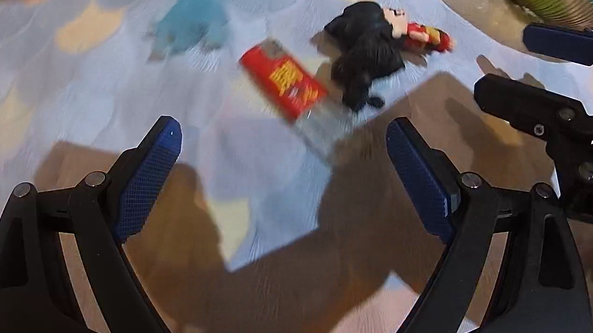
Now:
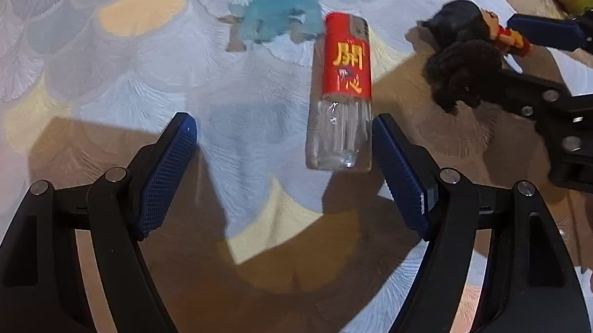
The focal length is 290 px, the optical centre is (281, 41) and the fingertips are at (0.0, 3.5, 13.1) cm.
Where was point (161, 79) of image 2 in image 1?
[98, 87]
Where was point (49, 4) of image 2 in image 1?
[20, 26]
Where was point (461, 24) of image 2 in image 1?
[361, 24]
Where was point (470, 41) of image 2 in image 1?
[369, 40]
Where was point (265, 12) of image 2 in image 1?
[175, 27]
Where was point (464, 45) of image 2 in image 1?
[363, 45]
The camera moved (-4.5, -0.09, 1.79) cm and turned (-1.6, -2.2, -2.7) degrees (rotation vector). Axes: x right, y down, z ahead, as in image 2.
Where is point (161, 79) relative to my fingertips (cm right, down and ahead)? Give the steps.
In image 1: (98, 87)
Lens distortion: too large to triangulate
Depth by eye: about 13.0 cm
Right of the camera: about -5.8 cm
Down from the camera: about 1.8 cm
From the fingertips = (right, down, depth) - fingertips = (-5.8, 1.8, 13.0) - (0.0, 3.5, 13.1) = (-5.8, -1.7, -0.1) cm
Between the fingers? no
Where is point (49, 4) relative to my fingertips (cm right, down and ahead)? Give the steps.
In image 1: (20, 26)
Lens distortion: too large to triangulate
Depth by eye: about 15.5 cm
Right of the camera: about -16.4 cm
Down from the camera: about -2.6 cm
From the fingertips = (right, down, depth) - fingertips = (-16.4, -2.6, 15.5) - (0.0, 3.5, 13.1) = (-16.4, -6.1, 2.4) cm
Between the fingers? no
